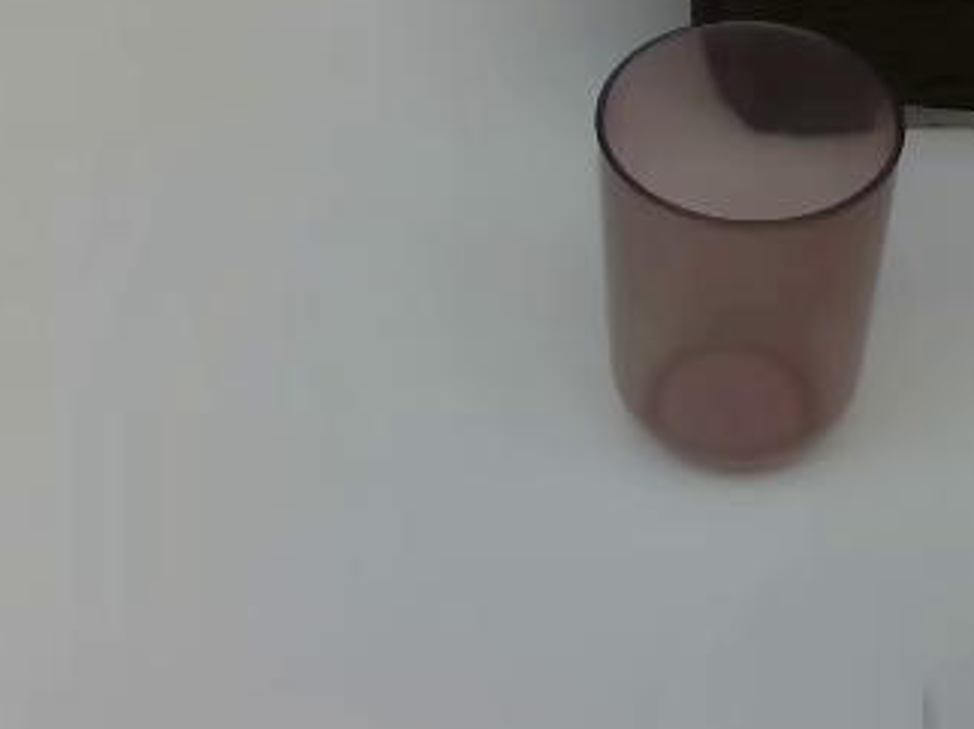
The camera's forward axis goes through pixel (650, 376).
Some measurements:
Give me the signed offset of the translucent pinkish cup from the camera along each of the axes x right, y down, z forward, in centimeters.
2.5, -5.7, 43.9
